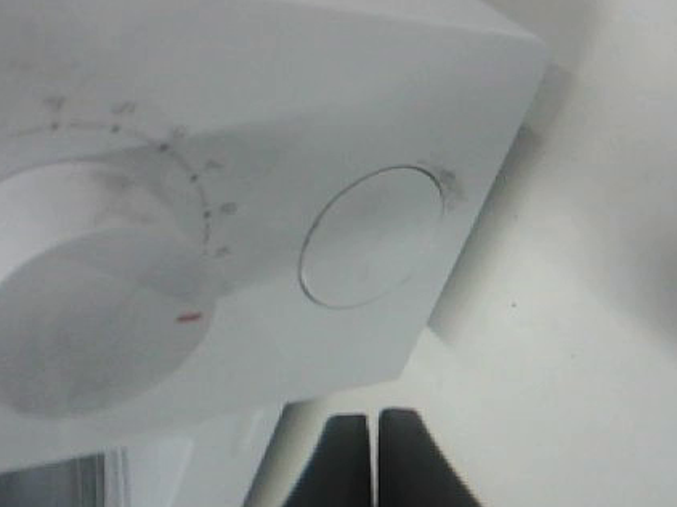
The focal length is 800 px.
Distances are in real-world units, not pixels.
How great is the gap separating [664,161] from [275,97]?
0.081 m

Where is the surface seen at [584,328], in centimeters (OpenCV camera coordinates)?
(5.3, 1.6, 17.2)

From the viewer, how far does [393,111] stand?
0.141 meters

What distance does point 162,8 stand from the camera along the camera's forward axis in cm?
10.9

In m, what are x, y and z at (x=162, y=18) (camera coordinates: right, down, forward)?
(-0.024, -0.032, 0.110)

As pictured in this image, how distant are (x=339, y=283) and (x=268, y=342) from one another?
0.062 feet

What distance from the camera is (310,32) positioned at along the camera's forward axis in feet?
0.406

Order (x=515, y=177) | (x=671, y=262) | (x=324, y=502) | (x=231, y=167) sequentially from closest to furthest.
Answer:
(x=324, y=502) < (x=231, y=167) < (x=671, y=262) < (x=515, y=177)

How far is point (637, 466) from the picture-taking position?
161mm

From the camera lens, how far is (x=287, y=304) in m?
0.159

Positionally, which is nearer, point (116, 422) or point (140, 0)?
point (140, 0)

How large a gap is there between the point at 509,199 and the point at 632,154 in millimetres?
33

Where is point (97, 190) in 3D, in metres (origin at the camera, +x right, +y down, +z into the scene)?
(-0.033, -0.009, 0.112)

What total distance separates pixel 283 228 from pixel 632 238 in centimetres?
7.3

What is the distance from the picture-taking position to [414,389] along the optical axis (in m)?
0.214

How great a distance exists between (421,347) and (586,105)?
7.6 centimetres

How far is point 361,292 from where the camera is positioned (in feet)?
0.552

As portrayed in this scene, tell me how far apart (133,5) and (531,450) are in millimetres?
129

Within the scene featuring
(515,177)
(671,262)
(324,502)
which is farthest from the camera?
(515,177)

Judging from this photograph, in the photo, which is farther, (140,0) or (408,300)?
(408,300)

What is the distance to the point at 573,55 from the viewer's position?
175 mm

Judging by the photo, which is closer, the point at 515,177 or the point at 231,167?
the point at 231,167

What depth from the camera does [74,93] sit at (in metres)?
0.109
